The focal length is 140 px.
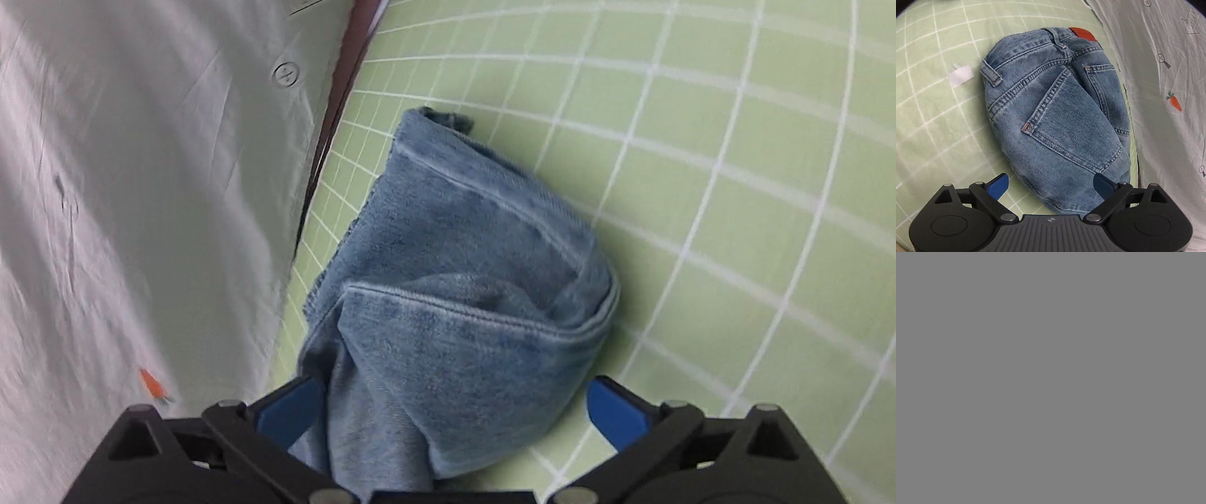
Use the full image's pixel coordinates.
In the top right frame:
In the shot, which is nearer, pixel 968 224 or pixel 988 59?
pixel 968 224

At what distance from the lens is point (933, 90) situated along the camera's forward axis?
0.349 feet

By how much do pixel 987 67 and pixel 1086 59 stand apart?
150mm

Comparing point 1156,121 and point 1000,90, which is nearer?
point 1000,90

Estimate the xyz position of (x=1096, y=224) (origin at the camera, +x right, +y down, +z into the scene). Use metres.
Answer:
(0.021, 0.038, 0.057)

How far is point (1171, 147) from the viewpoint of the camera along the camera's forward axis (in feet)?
1.248

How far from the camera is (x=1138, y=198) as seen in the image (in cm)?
8.1

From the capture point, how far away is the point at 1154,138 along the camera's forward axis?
42.9cm

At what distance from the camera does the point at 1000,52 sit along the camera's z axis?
0.118 meters

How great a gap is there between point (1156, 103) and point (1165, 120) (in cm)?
6.4

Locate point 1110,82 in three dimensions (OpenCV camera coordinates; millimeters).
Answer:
(99, -97, 208)

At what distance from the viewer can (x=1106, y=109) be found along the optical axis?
215mm

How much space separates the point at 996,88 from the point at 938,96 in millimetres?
65

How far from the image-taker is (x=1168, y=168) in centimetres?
42.7

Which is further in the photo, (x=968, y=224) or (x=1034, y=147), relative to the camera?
(x=1034, y=147)

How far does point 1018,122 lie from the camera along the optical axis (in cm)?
14.2

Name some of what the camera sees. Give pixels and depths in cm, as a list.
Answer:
- white tape strip (960,76): 12.4 cm
- green grid mat (934,96): 10.8 cm

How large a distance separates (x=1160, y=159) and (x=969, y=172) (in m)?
0.602
